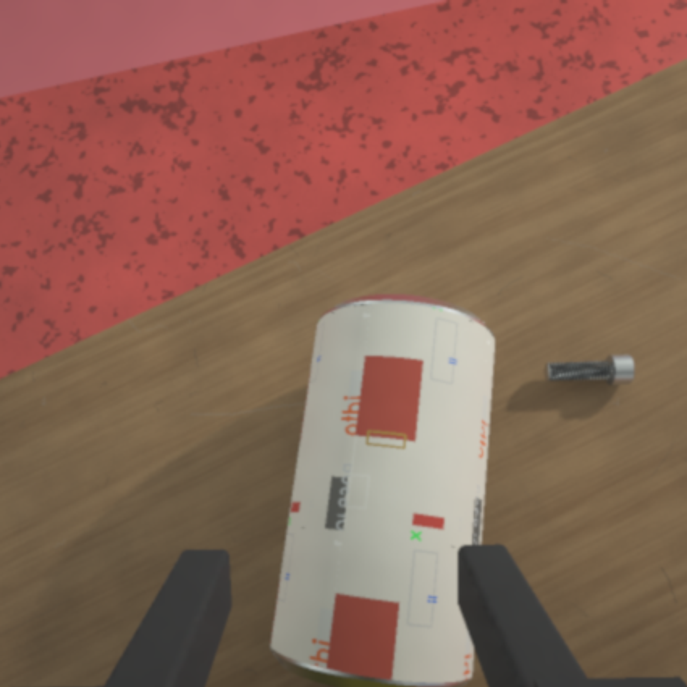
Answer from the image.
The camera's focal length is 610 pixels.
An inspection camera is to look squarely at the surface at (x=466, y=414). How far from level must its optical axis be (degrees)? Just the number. 47
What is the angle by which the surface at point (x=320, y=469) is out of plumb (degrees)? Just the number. 48
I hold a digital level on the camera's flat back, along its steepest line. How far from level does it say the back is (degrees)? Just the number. 20
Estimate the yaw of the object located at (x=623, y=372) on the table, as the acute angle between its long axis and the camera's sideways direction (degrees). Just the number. 1
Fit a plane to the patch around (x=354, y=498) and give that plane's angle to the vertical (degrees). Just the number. 74
